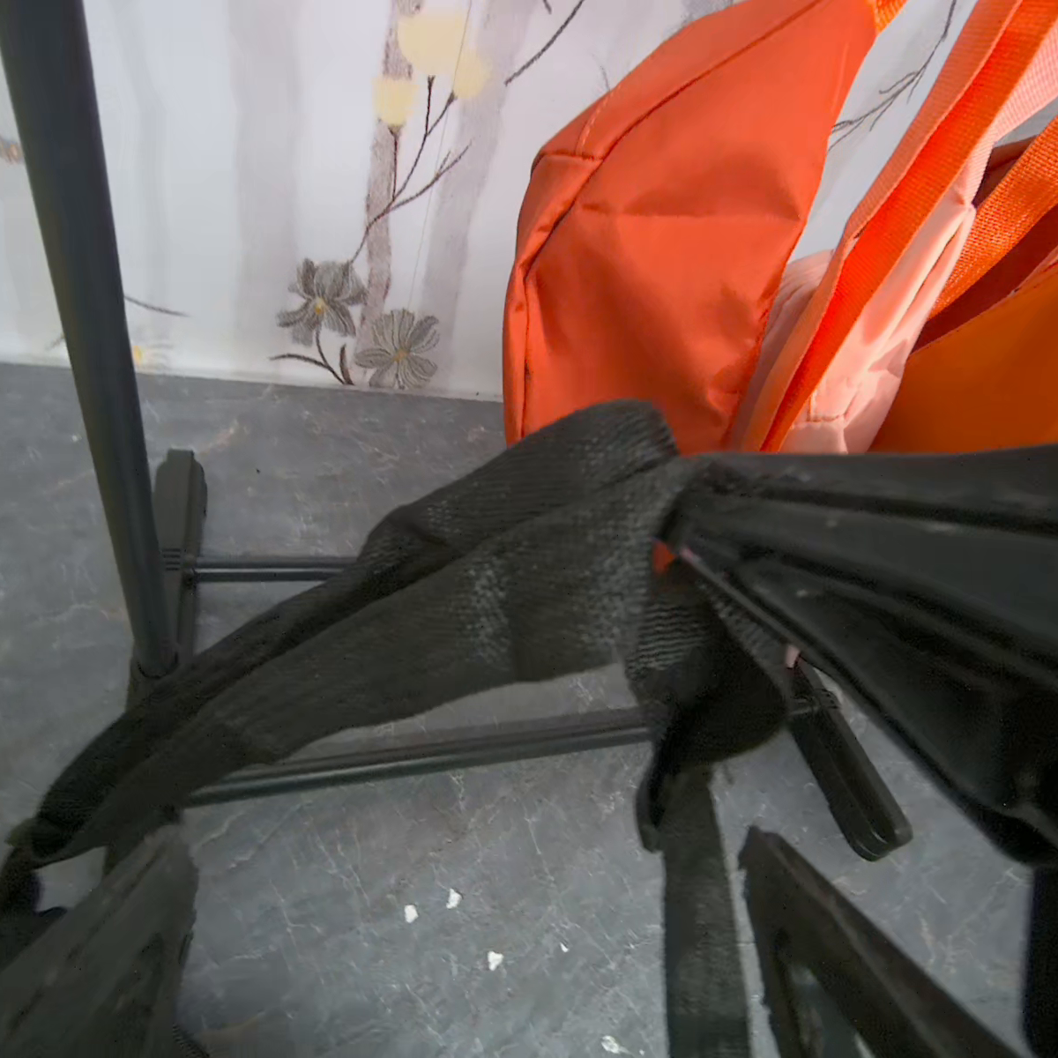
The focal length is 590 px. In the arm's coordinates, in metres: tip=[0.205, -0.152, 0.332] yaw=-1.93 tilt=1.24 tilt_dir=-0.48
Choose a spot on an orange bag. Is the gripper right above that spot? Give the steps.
Orange bag: pixel (669, 196)
Where the gripper would land: (280, 1035)
Gap right in the picture ≈ 0.077 m
Gap up in the picture ≈ 0.235 m
Picture right, in the arm's axes = (cos(yaw), sin(yaw)) = (cos(-1.93), sin(-1.93)) = (-0.352, -0.936)
Picture up, in the arm's axes = (-sin(yaw), cos(yaw)) = (0.936, -0.352)
Move = gap right × picture right + gap up × picture up = 0.077 × (-0.352, -0.936) + 0.235 × (0.936, -0.352) = (0.193, -0.155) m
New position = tip + move = (0.205, -0.152) + (0.193, -0.155) = (0.398, -0.307) m
Distance to move = √(0.193² + (-0.155)²) = 0.248 m
Lined up (within 0.02 m)? 0.248 ≥ 0.02, so no
